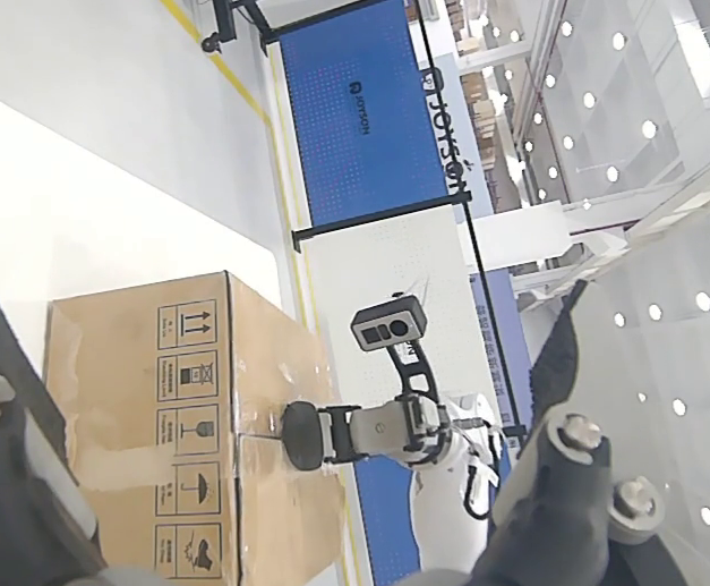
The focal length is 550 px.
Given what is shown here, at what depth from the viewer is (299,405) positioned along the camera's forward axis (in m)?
0.490

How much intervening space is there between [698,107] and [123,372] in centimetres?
532.9

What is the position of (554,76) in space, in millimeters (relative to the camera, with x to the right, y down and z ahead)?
(2290, -2483, 6307)

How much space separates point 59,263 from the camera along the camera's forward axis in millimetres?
441

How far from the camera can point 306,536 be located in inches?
18.73

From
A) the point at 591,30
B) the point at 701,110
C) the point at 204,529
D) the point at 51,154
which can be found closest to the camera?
the point at 204,529

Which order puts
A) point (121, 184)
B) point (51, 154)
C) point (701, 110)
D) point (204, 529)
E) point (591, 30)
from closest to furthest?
point (204, 529) → point (51, 154) → point (121, 184) → point (701, 110) → point (591, 30)

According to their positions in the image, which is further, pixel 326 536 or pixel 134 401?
pixel 326 536

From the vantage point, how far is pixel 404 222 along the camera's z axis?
11.255 ft

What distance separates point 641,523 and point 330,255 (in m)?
3.461

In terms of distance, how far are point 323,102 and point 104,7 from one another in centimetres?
203.6

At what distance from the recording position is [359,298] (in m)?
3.454

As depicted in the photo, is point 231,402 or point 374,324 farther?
point 374,324

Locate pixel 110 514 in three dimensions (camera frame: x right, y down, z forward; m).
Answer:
(-0.167, 0.153, 0.361)

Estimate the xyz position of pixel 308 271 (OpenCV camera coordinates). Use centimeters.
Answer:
(-30.5, -14.1, 355.0)

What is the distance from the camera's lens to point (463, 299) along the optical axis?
3324 millimetres

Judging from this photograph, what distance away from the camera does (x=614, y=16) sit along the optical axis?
17.113 ft

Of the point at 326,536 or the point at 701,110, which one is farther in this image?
the point at 701,110

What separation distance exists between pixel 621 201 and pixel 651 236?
0.822 meters

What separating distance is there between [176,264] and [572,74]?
6.489 m

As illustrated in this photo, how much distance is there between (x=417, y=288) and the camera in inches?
133.18

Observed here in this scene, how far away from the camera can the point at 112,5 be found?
176.8 cm

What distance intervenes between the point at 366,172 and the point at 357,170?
64mm
